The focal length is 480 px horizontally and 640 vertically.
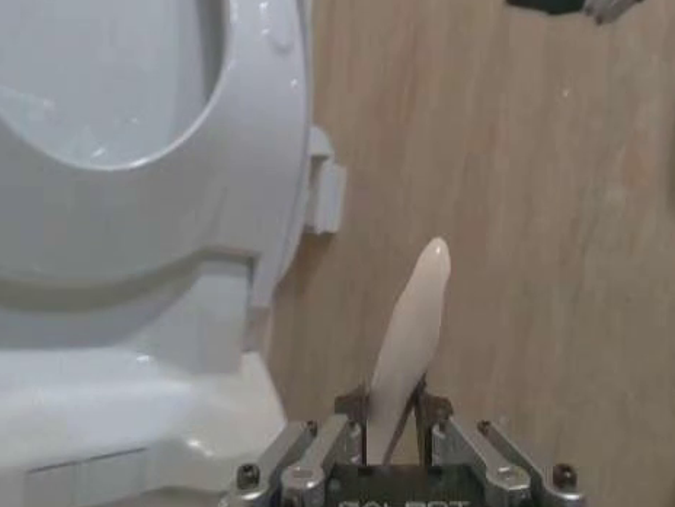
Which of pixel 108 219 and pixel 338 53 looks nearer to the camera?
pixel 108 219

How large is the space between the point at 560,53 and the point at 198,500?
0.59 meters

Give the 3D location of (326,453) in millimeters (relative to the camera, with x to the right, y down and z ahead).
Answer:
(-3, 44, 137)

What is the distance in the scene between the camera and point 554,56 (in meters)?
0.62

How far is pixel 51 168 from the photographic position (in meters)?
0.32

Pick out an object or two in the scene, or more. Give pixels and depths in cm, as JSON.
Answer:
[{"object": "toilet brush", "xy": [408, 331], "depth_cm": 18.6}]

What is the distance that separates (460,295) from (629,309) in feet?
0.75

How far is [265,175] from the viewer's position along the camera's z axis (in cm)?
43.4

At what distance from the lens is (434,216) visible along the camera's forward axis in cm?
73.4

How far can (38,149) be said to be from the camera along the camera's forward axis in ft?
1.03

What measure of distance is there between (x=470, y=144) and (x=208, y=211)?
0.44 meters

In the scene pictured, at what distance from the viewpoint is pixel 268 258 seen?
0.45 meters

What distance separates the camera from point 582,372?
563mm

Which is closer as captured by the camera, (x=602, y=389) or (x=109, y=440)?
(x=109, y=440)

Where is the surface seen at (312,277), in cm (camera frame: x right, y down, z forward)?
(-4.7, 3.5, 90.5)

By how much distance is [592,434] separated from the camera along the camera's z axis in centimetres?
54.8

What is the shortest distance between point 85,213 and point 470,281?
506mm

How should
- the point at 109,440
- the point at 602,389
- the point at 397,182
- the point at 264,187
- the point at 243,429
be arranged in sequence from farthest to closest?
the point at 397,182, the point at 602,389, the point at 264,187, the point at 243,429, the point at 109,440
